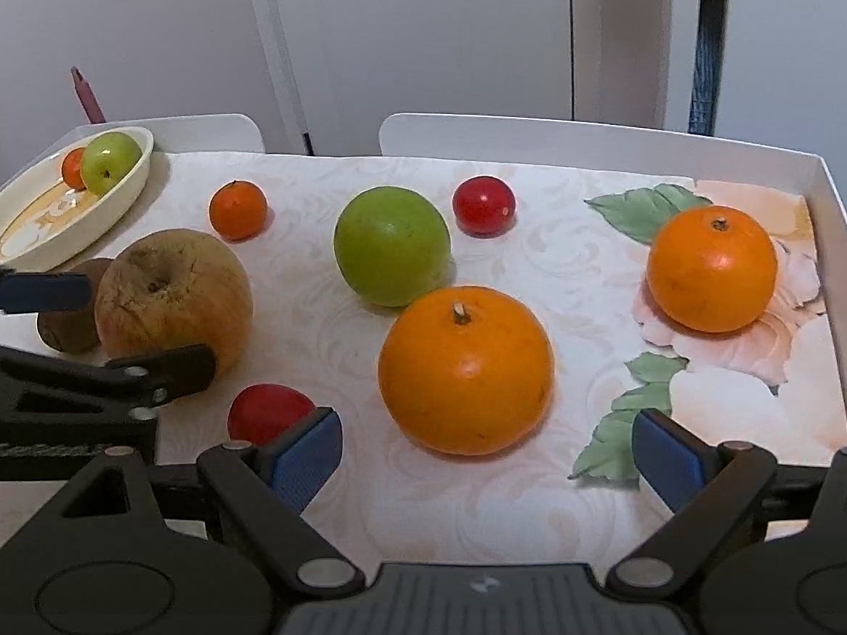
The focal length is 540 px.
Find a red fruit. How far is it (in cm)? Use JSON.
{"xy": [481, 203], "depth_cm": 27.4}
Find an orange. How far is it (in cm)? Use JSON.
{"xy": [465, 360], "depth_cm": 16.6}
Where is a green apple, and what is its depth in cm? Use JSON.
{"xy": [393, 242], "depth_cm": 22.2}
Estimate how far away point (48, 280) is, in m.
0.20
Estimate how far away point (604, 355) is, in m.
0.22
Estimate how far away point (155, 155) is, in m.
0.41
